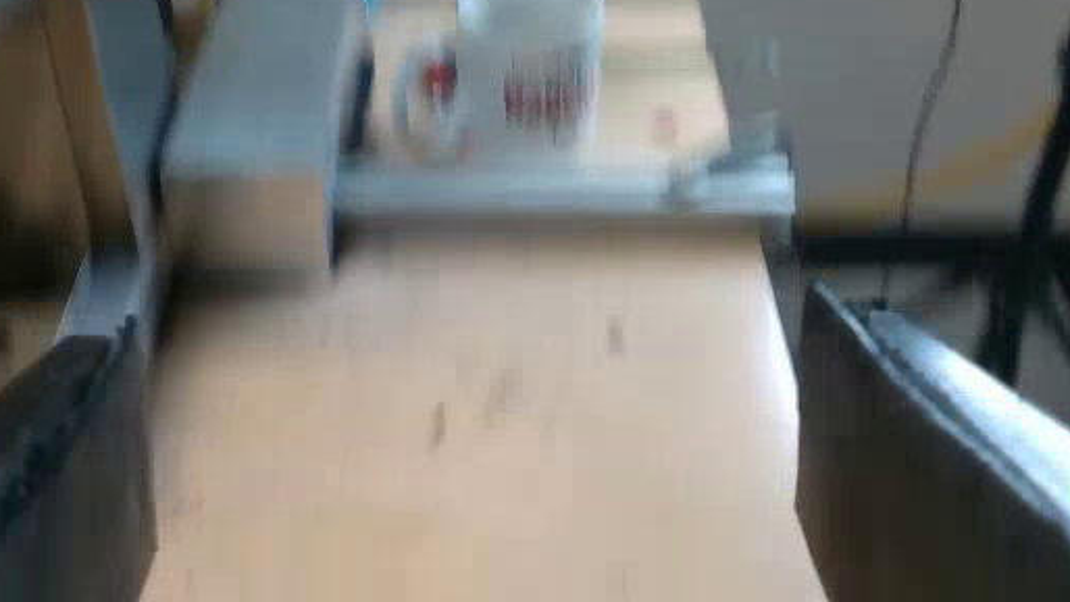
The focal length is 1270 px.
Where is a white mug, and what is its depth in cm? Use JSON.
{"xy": [506, 82], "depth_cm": 68.8}
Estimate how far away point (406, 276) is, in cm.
64.4
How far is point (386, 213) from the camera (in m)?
0.660
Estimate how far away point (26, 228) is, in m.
0.587
